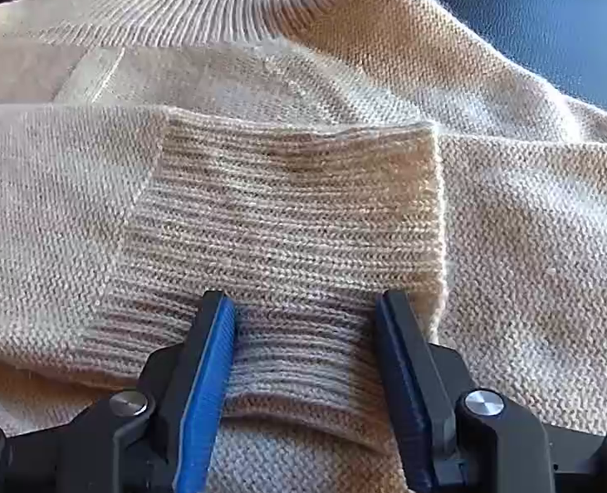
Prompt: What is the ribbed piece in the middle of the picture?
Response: The cuff of a sweater sleeve

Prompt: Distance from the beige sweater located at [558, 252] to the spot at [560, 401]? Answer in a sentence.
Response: A straight line from the spot at [560, 401] to the beige sweater located at [558, 252] would be 4.0 cm long.

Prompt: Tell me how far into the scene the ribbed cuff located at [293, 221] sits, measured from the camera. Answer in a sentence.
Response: As far as I can tell, the ribbed cuff located at [293, 221] is 13.6 cm from the camera.

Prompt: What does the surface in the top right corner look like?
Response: It is a smooth, dark blue surface.

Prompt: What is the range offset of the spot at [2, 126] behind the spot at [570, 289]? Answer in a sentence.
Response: In this image, the spot at [2, 126] is behind the spot at [570, 289] by roughly 5.1 cm.

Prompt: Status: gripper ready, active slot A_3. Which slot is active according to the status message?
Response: A_3

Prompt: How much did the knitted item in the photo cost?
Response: The photo doesn't show what it cost, so I can't tell.

